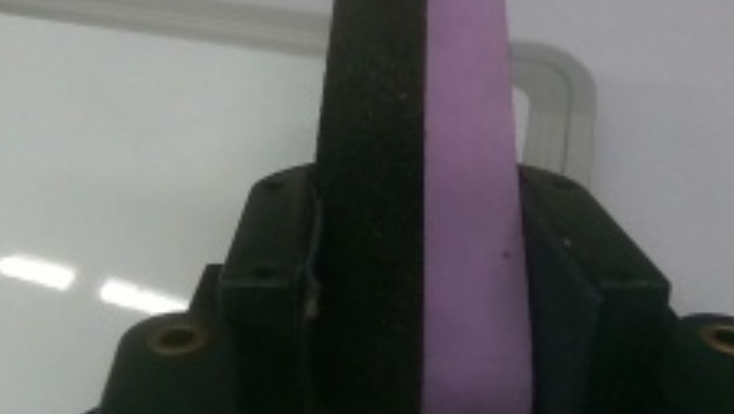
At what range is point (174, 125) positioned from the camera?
0.20 m

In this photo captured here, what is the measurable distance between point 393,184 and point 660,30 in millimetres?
167

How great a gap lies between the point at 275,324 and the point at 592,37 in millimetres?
181

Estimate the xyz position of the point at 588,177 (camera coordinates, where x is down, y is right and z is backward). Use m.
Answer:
(-0.008, 0.057, -0.183)

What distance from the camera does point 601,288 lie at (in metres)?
0.07

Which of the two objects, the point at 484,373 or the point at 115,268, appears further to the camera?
the point at 115,268

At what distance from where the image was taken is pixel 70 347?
0.16 m

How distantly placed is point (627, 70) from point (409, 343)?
0.16 m

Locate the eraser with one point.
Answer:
[419, 154]

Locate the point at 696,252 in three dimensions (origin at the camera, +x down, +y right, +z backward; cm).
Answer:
(1.1, 8.1, -17.8)

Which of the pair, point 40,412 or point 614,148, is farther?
point 614,148

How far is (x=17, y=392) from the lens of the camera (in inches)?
6.12

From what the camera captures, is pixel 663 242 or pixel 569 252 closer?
pixel 569 252

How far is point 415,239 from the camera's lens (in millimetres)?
87

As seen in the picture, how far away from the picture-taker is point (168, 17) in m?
0.22

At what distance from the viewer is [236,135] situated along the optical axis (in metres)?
0.20

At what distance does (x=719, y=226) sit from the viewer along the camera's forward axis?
182 mm

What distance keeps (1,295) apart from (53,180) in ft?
0.11
